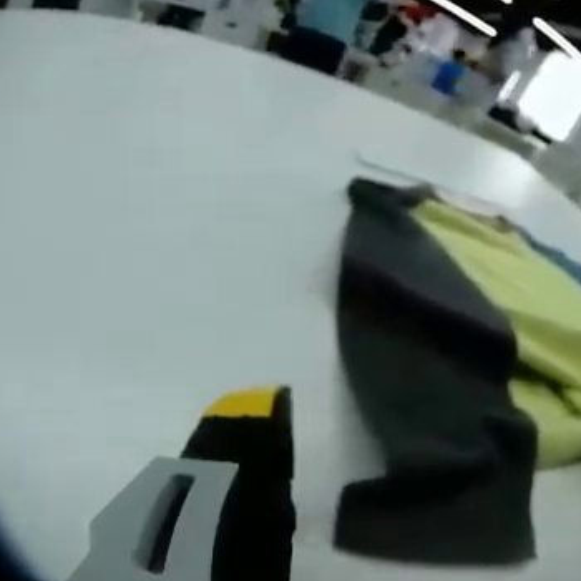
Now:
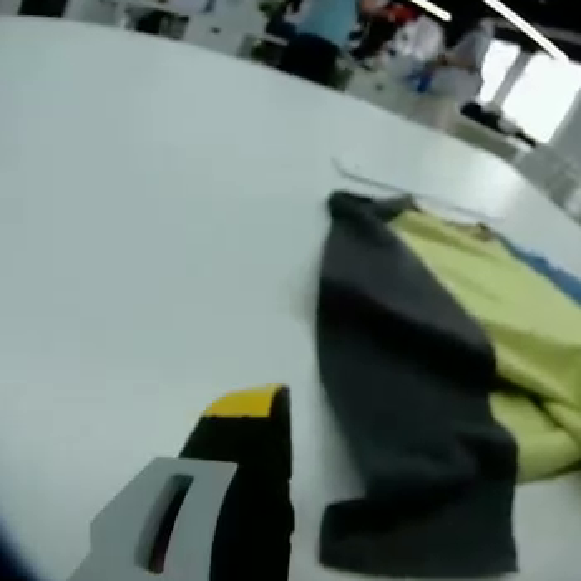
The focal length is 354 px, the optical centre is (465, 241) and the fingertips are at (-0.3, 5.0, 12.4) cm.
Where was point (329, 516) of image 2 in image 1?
[347, 497]
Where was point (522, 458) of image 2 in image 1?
[542, 445]
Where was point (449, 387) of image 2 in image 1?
[469, 373]
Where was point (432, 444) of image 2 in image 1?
[451, 427]
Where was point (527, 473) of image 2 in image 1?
[546, 460]
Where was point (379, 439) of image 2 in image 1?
[399, 420]
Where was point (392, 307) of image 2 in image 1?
[416, 293]
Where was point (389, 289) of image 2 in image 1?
[412, 275]
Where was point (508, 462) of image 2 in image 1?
[528, 448]
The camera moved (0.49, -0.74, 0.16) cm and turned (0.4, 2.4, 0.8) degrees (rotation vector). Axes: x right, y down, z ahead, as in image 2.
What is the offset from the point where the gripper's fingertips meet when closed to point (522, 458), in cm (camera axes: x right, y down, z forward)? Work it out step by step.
In image 1: (542, 445)
Lens distortion: too large to triangulate
Estimated depth ~ 16.7 cm
Right of the camera ~ 3.1 cm
Down from the camera ~ 12.0 cm
Offset = (right, down, depth) - fingertips = (3.1, 12.0, 16.7) - (-0.3, 5.0, 12.4) = (3.4, 7.0, 4.3) cm
Between the fingers? no
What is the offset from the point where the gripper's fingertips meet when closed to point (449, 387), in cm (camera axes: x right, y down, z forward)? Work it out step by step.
In image 1: (469, 373)
Lens distortion: too large to triangulate
Estimated depth ~ 19.2 cm
Right of the camera ~ -1.0 cm
Down from the camera ~ 8.4 cm
Offset = (right, down, depth) - fingertips = (-1.0, 8.4, 19.2) - (-0.3, 5.0, 12.4) = (-0.7, 3.4, 6.8) cm
Between the fingers? no
